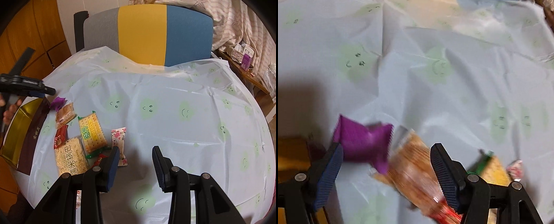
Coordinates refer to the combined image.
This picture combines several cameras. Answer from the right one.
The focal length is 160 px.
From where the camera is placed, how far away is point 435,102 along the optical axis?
0.218 metres

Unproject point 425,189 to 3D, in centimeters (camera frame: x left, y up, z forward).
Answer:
(-1.3, -8.7, 16.6)

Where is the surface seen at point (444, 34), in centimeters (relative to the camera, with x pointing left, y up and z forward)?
(-5.6, 13.8, 26.5)

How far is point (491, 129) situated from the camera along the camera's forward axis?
0.236 meters

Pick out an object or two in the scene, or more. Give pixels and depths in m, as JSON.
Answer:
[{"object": "purple packet", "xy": [363, 144], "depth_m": 0.158}, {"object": "brown cracker packet", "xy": [413, 171], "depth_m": 0.171}]

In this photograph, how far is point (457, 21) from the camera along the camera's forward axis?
479mm

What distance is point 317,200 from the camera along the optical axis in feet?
0.193

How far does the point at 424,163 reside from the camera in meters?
0.176

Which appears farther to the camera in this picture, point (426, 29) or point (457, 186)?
point (426, 29)

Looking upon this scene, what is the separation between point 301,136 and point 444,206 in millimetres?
195

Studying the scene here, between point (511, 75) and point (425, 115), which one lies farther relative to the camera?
point (511, 75)

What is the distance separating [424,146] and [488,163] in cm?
10.0

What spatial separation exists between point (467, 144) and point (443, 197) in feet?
0.267

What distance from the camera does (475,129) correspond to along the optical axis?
22.7cm

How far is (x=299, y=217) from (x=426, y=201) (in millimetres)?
147

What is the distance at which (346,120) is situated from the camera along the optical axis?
0.167 meters

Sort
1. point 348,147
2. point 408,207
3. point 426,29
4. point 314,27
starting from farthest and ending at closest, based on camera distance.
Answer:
point 426,29
point 314,27
point 408,207
point 348,147

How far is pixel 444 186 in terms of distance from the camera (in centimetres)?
9.0
